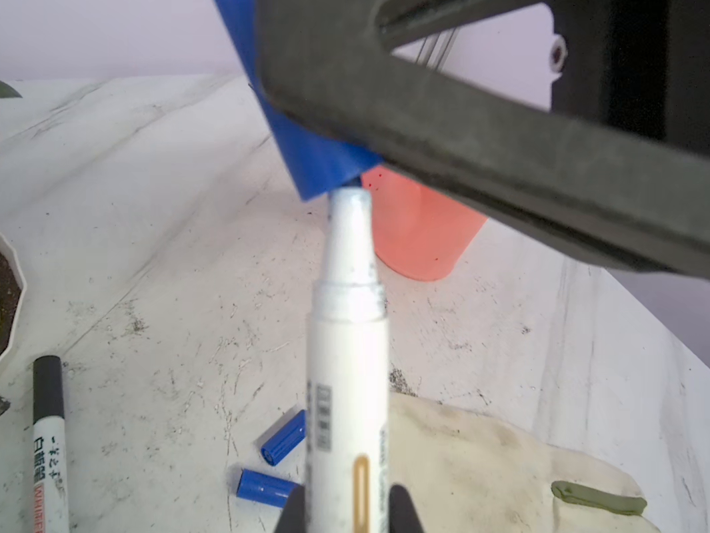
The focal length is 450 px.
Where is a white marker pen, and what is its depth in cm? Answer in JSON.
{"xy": [347, 357], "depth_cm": 6.6}
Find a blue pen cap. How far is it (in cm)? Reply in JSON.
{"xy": [290, 435], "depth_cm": 27.1}
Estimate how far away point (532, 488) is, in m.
0.305
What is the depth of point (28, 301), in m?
0.278
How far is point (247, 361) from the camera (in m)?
0.304
